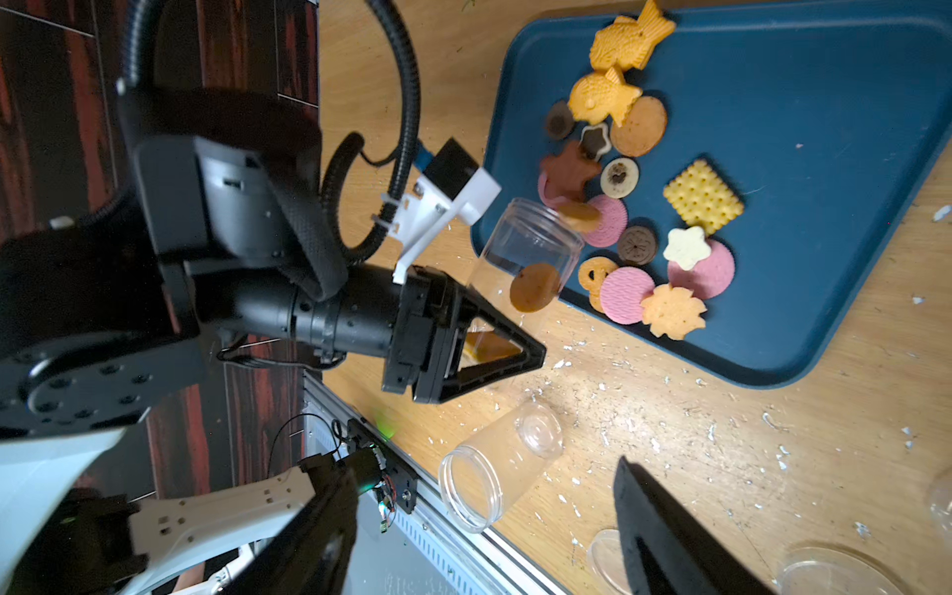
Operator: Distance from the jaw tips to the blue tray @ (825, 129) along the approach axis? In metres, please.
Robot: 0.161
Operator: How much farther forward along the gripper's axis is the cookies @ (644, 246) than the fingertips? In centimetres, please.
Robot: 19.4
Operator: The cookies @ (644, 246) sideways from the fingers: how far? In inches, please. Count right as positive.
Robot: 5.0
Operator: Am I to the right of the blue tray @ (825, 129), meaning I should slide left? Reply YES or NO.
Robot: NO.
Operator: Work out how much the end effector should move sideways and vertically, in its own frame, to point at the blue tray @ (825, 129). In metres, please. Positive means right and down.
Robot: 0.206, -0.082
